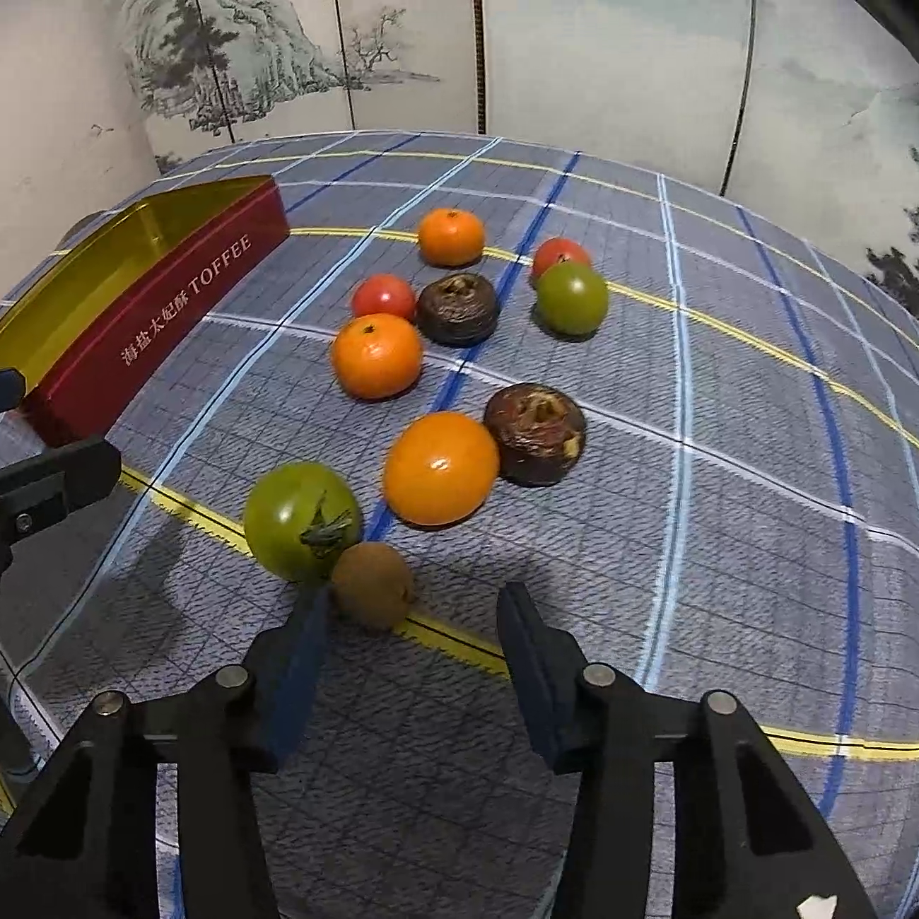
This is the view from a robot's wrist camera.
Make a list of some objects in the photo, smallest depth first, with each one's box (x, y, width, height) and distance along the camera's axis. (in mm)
brown round fruit: [331, 542, 83, 89]; 118 mm
green tomato: [242, 462, 121, 120]; 120 mm
brown round fruit: [484, 382, 102, 104]; 140 mm
green tomato: [537, 261, 72, 75]; 173 mm
brown round fruit: [416, 272, 82, 75]; 181 mm
red tomato: [351, 274, 65, 46]; 181 mm
red tomato: [530, 238, 62, 48]; 196 mm

